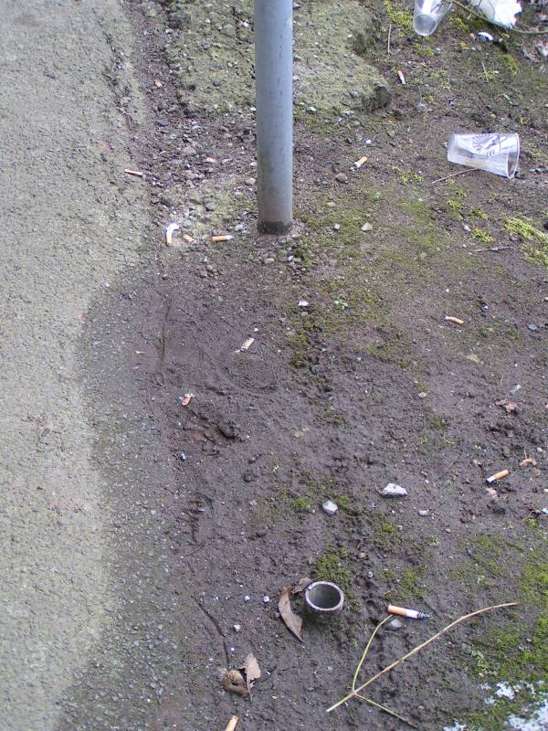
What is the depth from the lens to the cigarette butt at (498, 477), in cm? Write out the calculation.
Edges: (486, 483), (508, 471)
Physical span across the line of sight ≈ 3.5 cm
Span in the image = √((508 − 486)² + (483 − 471)²) = 25 px
Focal length ≈ 1330 px
Distance = focal length × physical span / span in the image = 1330 × 3.5 / 25 = 186.2 cm
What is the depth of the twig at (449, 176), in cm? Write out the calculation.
Edges: (431, 183), (470, 168)
Physical span across the line of sight ≈ 7.9 cm
Span in the image = √((470 − 431)² + (183 − 168)²) = 42 px
Distance = focal length × physical span / span in the image = 1330 × 7.9 / 42 = 250.2 cm
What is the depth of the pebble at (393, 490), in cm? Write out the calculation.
Edges: (379, 491), (407, 491)
Physical span across the line of sight ≈ 3.8 cm
Span in the image = 407 − 379 = 28 px
Distance = focal length × physical span / span in the image = 1330 × 3.8 / 28 = 180.5 cm
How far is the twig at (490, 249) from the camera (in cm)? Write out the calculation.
Edges: (473, 251), (511, 248)
Physical span across the line of sight ≈ 6.7 cm
Span in the image = √((511 − 473)² + (251 − 248)²) = 38 px
Distance = focal length × physical span / span in the image = 1330 × 6.7 / 38 = 234.5 cm
